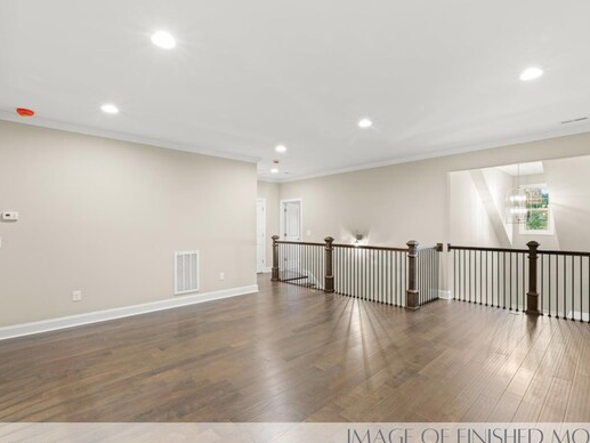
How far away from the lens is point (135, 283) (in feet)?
15.5

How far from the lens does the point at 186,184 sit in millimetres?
5305

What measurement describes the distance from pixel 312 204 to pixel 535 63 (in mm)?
6081

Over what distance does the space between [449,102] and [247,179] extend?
3901 millimetres

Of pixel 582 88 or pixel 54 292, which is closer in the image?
pixel 582 88

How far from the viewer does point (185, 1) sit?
6.26 ft

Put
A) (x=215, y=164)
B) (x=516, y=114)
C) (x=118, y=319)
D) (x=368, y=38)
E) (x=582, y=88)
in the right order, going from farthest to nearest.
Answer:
(x=215, y=164), (x=118, y=319), (x=516, y=114), (x=582, y=88), (x=368, y=38)

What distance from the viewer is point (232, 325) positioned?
411 centimetres

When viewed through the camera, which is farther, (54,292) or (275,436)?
(54,292)

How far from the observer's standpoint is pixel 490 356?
3014 millimetres

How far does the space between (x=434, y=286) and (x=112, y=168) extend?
5727 millimetres

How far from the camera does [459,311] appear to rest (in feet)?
15.2

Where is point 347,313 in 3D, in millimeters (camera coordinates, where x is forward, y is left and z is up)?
(4614, -823, -1429)

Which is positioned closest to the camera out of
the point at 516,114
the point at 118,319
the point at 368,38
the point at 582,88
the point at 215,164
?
the point at 368,38

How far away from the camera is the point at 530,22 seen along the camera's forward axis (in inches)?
78.7

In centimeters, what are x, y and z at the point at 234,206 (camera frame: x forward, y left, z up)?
(593, 117, 29)

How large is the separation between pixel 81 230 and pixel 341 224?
17.3ft

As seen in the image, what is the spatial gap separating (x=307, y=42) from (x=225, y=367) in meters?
2.93

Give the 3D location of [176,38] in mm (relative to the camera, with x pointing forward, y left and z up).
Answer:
(2275, 865, 1341)

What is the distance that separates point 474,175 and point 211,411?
684 cm

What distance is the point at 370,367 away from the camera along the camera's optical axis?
112 inches

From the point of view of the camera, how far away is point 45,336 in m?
3.82

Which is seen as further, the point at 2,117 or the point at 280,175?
the point at 280,175
